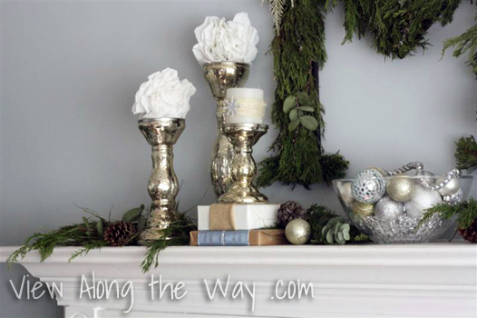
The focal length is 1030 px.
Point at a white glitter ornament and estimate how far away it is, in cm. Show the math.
Position in the image: (422, 202)
Opposite edges: (406, 213), (437, 192)
Span in the image = √((437 − 406)² + (213 − 192)²) = 37 px
Physical span ≈ 7.7 cm
Distance from the camera = focal length × physical span / span in the image = 1030 × 7.7 / 37 = 214.4 cm
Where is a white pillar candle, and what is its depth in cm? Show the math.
Position in the image: (245, 105)
Opposite edges: (226, 106), (266, 104)
Span in the image = √((266 − 226)² + (106 − 104)²) = 40 px
Physical span ≈ 8.9 cm
Distance from the camera = focal length × physical span / span in the image = 1030 × 8.9 / 40 = 229.2 cm
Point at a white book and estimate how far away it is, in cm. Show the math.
Position in the image: (243, 216)
Opposite edges: (197, 217), (276, 215)
Span in the image = √((276 − 197)² + (217 − 215)²) = 79 px
Physical span ≈ 17.3 cm
Distance from the camera = focal length × physical span / span in the image = 1030 × 17.3 / 79 = 225.6 cm
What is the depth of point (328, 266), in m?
2.151
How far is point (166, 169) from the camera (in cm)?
244.8
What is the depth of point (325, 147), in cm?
244.8
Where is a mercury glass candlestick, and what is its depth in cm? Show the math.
Position in the image: (221, 143)
Opposite edges: (219, 196), (226, 62)
Span in the image = √((226 − 219)² + (196 − 62)²) = 134 px
Physical span ≈ 32.1 cm
Distance from the camera = focal length × physical span / span in the image = 1030 × 32.1 / 134 = 246.7 cm
